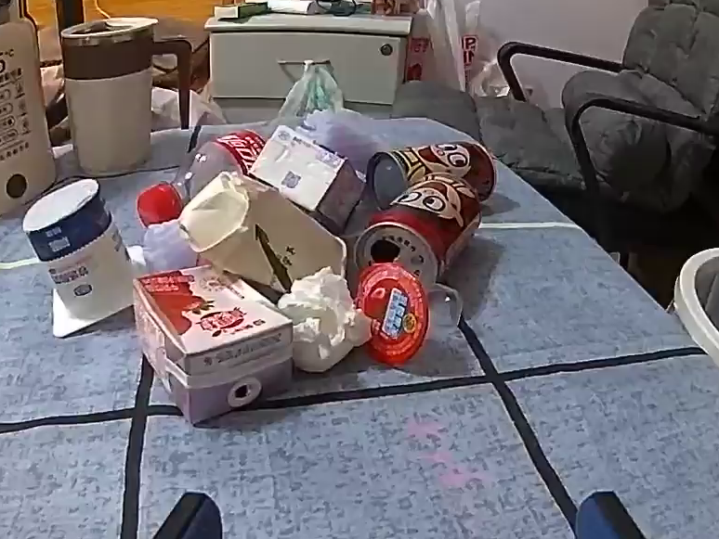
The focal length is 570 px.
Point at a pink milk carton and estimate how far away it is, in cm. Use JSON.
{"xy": [212, 330], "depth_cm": 22.4}
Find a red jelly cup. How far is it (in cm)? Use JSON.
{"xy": [396, 314], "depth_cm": 26.3}
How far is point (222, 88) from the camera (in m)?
1.015
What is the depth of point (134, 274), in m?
0.288
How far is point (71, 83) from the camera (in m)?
0.395
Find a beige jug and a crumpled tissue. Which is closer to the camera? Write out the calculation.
Beige jug: at (112, 100), depth ≈ 41.4 cm
Crumpled tissue: at (323, 314), depth ≈ 25.4 cm
Depths: 25.4 < 41.4
Answer: crumpled tissue
